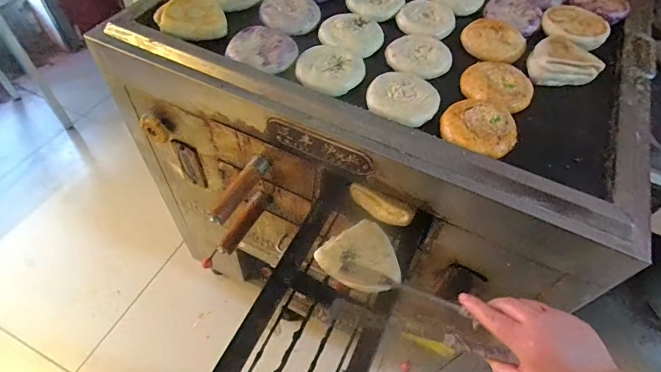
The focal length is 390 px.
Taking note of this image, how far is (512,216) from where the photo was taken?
51.1 centimetres

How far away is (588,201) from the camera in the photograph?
0.48 metres

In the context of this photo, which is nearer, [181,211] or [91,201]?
[181,211]

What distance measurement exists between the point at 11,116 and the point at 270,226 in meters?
1.77

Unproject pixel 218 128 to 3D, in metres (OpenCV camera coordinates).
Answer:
(-0.186, -0.096, 0.653)

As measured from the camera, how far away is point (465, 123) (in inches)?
21.03

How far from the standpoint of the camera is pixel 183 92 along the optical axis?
24.67 inches

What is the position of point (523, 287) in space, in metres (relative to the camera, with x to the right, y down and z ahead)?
(0.286, 0.151, 0.586)

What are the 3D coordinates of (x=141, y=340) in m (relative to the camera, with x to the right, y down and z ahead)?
(-0.600, 0.491, 1.251)

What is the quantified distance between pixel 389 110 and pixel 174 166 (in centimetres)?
49.7

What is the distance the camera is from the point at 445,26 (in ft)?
2.25

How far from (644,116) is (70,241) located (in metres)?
1.78

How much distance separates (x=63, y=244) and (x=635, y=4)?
6.115 ft

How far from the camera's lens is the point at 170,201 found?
996 millimetres

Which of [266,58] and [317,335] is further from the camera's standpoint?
[266,58]

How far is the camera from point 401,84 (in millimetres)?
583

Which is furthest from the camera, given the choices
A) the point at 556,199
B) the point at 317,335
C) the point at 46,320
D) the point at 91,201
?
the point at 91,201

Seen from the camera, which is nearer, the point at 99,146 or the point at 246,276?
the point at 246,276

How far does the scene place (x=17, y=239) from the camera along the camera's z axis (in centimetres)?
142.7

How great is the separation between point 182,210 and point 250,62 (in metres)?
0.55

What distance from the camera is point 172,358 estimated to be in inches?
49.38

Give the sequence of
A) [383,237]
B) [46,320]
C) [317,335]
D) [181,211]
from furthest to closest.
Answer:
[46,320]
[181,211]
[383,237]
[317,335]

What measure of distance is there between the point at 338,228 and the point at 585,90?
454mm
